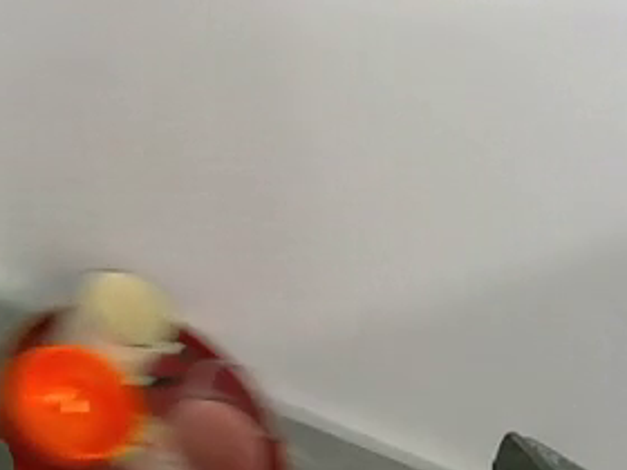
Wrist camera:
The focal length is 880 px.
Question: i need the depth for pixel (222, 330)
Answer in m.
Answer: It's roughly 0.919 m from the lens.

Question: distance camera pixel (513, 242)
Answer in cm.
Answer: The depth is 86.2 cm.

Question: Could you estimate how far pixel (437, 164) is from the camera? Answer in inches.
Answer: I'd estimate 31.7 in.

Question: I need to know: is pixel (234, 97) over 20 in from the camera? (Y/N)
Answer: Y.

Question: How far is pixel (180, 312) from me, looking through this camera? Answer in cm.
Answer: Somewhere near 90.0 cm.

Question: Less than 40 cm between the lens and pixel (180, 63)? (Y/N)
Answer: N.

